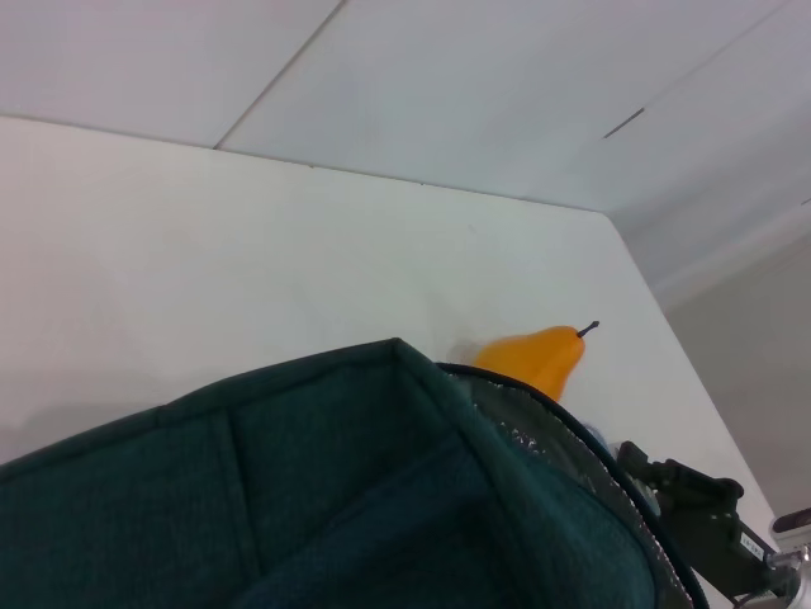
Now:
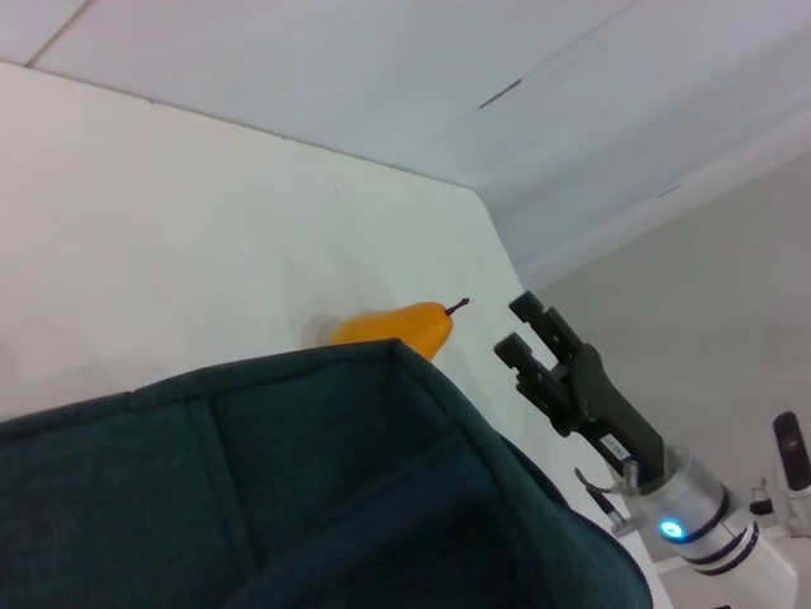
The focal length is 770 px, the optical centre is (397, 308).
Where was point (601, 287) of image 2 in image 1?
[748, 301]
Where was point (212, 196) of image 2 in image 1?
[364, 241]
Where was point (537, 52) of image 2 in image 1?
[658, 85]
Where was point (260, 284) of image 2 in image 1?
[407, 316]
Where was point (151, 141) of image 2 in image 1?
[313, 199]
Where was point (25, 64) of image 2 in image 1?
[214, 146]
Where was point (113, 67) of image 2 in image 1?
[282, 141]
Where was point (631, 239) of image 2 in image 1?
[778, 250]
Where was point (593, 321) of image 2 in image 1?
[742, 336]
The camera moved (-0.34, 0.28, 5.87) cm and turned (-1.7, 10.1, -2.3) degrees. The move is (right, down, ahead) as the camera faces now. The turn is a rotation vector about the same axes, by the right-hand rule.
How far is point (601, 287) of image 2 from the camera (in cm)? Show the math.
Match in image 1: (748, 301)
Lens distortion: small
With the camera's turn undone = (748, 301) rotated by (1.7, -10.1, 2.3) degrees = (595, 290)
Shift in x = 595 - 601 = -6 px, too small to triangulate
Depth by eye ~ 162.8 cm
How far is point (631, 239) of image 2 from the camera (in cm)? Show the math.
Match in image 1: (778, 250)
Lens distortion: small
With the camera's turn undone = (778, 250) rotated by (1.7, -10.1, 2.3) degrees = (624, 243)
Shift in x = 624 - 631 = -7 px, too small to triangulate
Depth by eye ~ 156.5 cm
